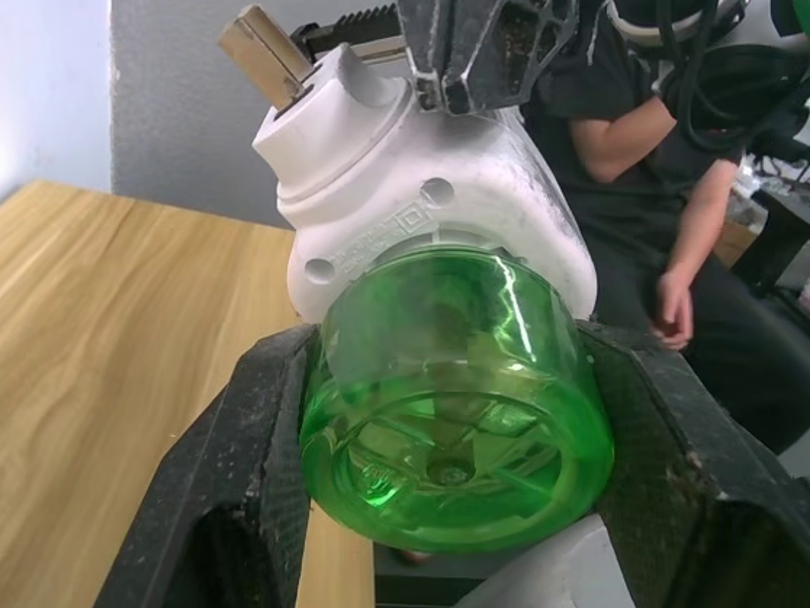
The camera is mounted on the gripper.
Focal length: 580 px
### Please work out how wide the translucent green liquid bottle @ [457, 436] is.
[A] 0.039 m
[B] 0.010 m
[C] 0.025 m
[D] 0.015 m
[A]

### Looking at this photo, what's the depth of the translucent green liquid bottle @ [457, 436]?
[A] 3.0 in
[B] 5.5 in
[A]

